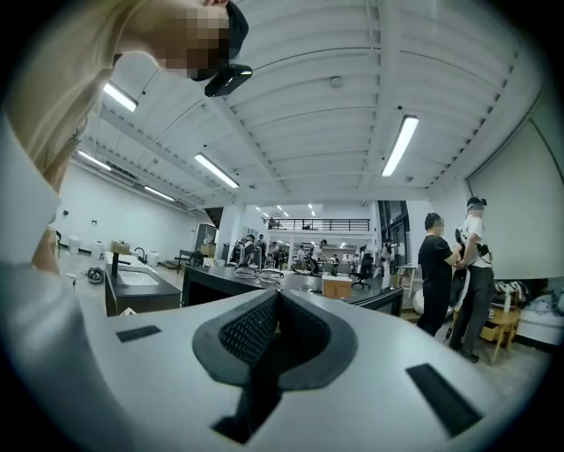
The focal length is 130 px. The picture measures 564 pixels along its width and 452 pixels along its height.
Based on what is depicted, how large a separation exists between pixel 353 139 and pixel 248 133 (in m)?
1.608

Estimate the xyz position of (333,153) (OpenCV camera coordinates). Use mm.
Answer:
(823, -1171, 2102)

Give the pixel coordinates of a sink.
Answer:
(140,282)

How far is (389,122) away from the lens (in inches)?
49.66

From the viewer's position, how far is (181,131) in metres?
1.701

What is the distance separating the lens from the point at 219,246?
12.964 feet

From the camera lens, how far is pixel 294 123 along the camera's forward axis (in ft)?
5.336

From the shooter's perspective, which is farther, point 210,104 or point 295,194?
point 295,194

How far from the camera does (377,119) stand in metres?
1.269

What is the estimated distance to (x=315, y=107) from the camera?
1355 mm

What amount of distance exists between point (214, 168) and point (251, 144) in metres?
0.881

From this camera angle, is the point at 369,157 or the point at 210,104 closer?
the point at 210,104

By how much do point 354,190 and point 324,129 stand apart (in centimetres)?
193.6

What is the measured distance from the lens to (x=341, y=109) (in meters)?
1.312

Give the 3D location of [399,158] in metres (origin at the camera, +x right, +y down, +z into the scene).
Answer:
(1.631, -0.899, 1.478)

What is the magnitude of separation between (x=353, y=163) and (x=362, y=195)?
108.3cm

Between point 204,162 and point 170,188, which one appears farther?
point 170,188

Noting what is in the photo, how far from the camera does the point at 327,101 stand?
124.5 centimetres
